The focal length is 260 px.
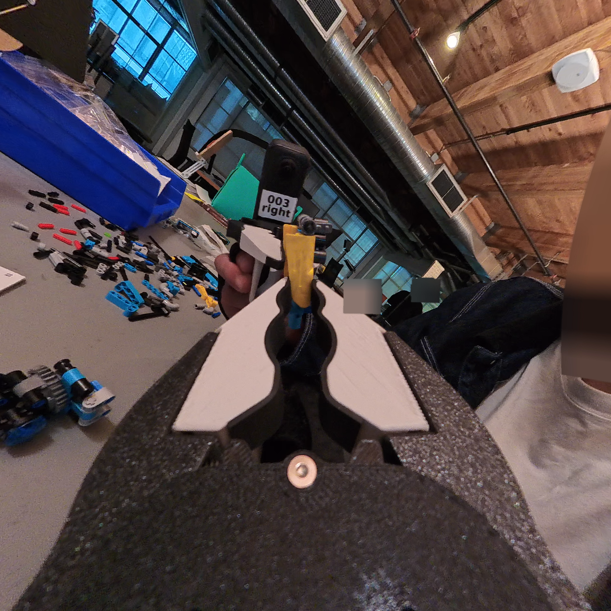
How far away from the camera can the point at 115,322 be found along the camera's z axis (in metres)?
0.249

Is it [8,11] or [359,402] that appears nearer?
[359,402]

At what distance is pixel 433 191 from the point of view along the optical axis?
3.587m

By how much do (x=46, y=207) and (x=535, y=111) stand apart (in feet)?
13.050

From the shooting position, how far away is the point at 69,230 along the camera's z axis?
30.5cm

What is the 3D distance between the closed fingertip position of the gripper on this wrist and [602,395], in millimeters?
308

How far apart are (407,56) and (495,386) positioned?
431.9cm

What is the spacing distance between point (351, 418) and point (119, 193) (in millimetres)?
472

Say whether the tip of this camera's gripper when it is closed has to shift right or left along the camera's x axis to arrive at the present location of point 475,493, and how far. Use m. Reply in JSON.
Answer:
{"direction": "right", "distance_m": 0.034}

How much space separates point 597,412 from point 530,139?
4.004 metres

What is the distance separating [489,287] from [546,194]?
13.185ft

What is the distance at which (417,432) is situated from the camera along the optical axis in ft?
0.207

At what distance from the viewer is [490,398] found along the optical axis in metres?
0.332

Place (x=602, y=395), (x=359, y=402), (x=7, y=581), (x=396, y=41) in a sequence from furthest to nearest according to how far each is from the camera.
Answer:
1. (x=396, y=41)
2. (x=602, y=395)
3. (x=7, y=581)
4. (x=359, y=402)

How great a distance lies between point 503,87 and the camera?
92.43 inches

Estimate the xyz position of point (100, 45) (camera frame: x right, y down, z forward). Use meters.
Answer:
(-2.147, -2.720, 2.684)

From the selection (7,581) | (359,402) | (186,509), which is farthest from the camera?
(7,581)

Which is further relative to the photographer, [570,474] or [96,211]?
[96,211]

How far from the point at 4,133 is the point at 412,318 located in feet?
2.160

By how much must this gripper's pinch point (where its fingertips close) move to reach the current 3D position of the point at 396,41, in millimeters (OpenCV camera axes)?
(1086, -3140, 2911)

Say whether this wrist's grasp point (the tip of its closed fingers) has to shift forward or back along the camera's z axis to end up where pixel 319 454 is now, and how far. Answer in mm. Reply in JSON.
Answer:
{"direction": "forward", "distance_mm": 123}

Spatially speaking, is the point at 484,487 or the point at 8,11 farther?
the point at 8,11

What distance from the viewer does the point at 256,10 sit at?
3.751m

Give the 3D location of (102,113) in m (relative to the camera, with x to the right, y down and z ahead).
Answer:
(-0.338, -0.320, 0.426)

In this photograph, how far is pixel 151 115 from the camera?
196.24 inches

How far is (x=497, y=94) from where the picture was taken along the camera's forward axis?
94.89 inches

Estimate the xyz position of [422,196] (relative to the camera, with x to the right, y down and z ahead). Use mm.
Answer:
(1763, -1647, 3864)
